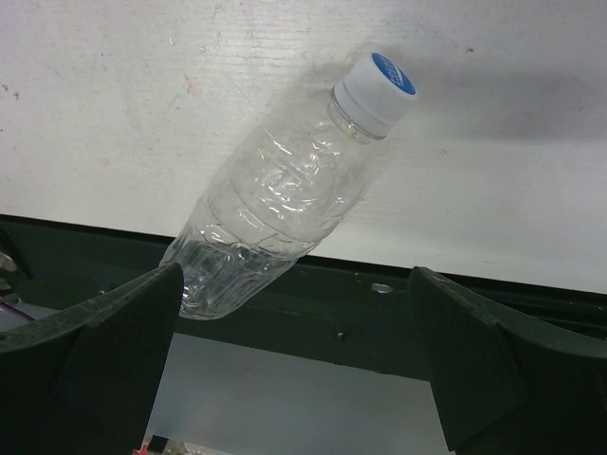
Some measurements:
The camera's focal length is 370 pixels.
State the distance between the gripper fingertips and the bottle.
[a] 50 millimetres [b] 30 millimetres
a
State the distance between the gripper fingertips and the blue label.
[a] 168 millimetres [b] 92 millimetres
b
